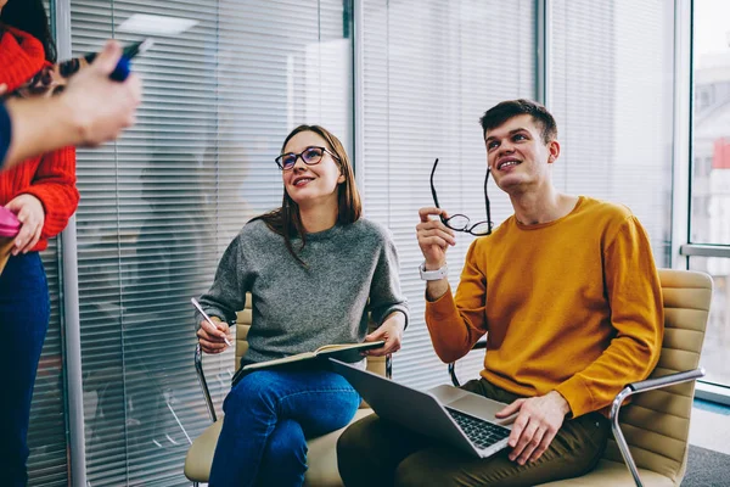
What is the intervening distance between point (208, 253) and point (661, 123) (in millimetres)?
3074

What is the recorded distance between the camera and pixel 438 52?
3348 millimetres

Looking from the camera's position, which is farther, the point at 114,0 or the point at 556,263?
the point at 114,0

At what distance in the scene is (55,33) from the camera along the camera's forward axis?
228cm

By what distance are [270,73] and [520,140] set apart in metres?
1.43

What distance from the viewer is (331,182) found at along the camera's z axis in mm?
2121

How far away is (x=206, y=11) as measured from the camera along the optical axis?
104 inches

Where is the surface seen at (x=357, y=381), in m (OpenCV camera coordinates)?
(-0.02, 0.34, 1.55)

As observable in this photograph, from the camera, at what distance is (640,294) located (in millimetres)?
1579

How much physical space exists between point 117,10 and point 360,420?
1833 mm

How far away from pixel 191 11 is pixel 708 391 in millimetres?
3503

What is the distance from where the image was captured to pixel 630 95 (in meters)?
4.00

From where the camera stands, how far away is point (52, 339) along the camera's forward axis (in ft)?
7.67

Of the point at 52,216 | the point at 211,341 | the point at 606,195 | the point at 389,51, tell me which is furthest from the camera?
the point at 606,195

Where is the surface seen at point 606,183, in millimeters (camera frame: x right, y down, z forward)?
(1525, -380, 3930)

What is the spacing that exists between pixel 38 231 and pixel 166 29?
4.67 ft

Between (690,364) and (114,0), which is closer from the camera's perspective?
(690,364)

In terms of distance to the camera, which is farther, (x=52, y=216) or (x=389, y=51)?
(x=389, y=51)

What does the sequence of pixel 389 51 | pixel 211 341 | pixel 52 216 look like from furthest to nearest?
pixel 389 51, pixel 211 341, pixel 52 216

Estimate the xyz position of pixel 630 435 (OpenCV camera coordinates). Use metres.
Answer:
(0.71, 0.51, 1.67)

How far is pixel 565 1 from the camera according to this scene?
3.76 m

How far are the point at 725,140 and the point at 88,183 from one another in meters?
3.63

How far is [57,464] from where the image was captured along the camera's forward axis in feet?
7.76
